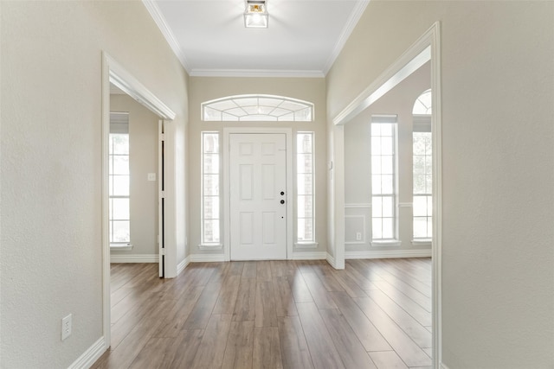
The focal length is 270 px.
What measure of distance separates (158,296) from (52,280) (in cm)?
165

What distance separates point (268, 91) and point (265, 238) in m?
2.40

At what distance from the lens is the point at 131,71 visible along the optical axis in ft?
7.87

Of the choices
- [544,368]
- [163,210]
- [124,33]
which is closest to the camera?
[544,368]

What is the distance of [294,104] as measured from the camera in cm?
455

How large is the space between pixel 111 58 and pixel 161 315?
224 centimetres

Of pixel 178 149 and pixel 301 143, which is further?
pixel 301 143

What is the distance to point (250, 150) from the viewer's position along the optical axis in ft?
14.5

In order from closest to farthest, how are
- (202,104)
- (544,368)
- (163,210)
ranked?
1. (544,368)
2. (163,210)
3. (202,104)

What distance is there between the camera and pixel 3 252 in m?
1.22

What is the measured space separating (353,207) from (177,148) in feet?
9.59

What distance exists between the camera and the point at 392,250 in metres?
4.55

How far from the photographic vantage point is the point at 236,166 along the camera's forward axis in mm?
4410

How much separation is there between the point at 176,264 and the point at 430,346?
9.79 feet

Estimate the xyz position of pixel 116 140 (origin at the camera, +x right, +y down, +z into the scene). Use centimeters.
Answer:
(-265, -73, 449)

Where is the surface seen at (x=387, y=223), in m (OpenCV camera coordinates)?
(1.89, 0.67, 4.64)

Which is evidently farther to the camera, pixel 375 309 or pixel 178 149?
pixel 178 149

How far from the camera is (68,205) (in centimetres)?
163

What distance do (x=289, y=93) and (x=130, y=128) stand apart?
2.65 m

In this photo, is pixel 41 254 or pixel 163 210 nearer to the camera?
pixel 41 254

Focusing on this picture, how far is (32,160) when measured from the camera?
1.38 meters

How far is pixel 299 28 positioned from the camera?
3.19 m

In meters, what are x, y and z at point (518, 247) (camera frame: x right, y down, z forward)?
(1.01, 0.26, 1.13)
